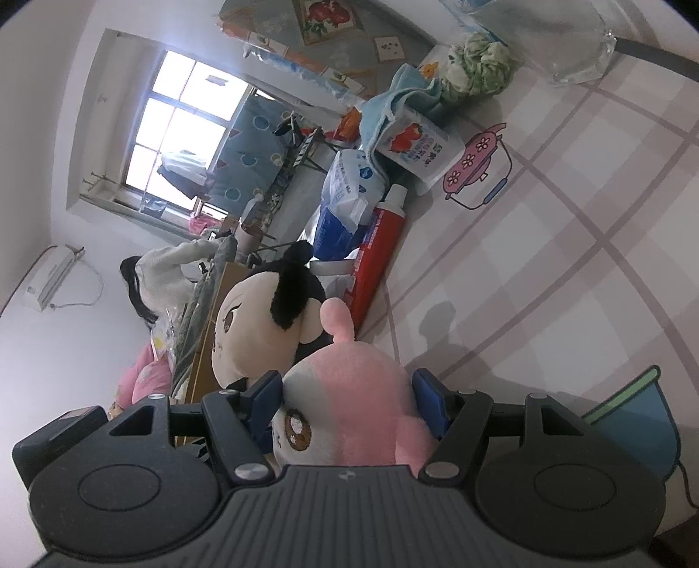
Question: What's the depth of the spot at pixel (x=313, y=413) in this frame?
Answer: About 11.4 centimetres.

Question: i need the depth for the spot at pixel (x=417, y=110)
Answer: About 22.9 centimetres.

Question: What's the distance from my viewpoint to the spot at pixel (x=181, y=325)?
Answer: About 114.8 centimetres.

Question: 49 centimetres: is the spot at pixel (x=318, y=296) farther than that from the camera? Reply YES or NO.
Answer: NO.

